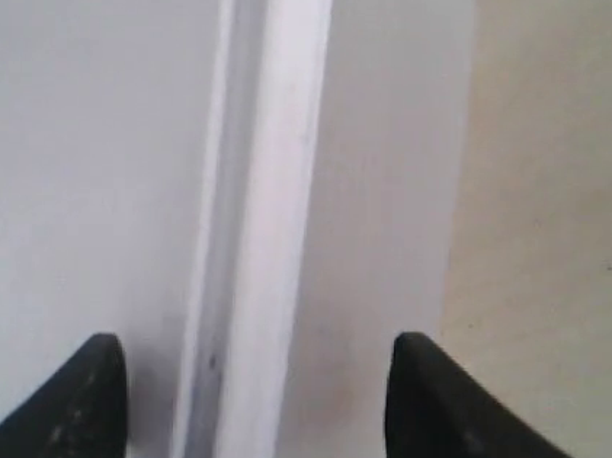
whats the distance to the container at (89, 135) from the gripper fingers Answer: Close to 6 cm.
